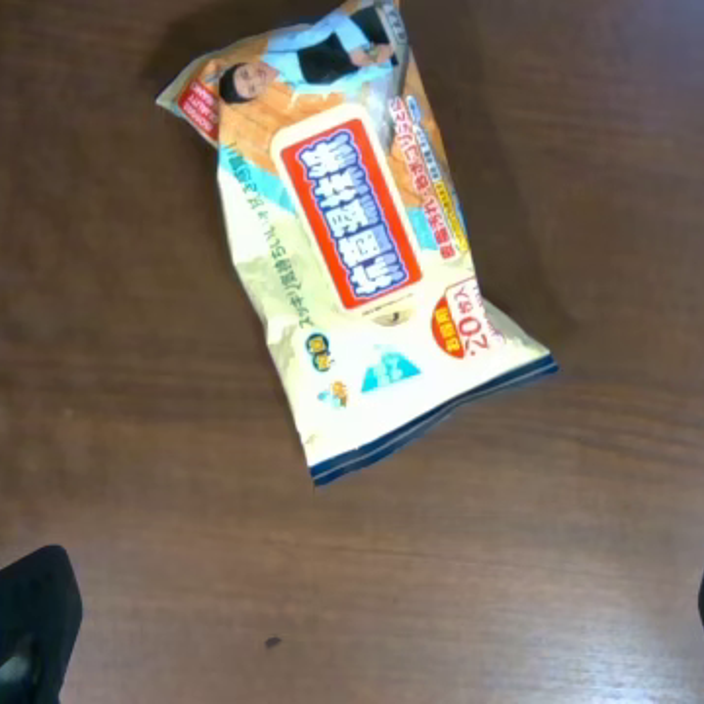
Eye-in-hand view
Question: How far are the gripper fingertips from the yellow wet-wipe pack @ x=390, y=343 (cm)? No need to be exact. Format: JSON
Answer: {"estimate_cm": 23}

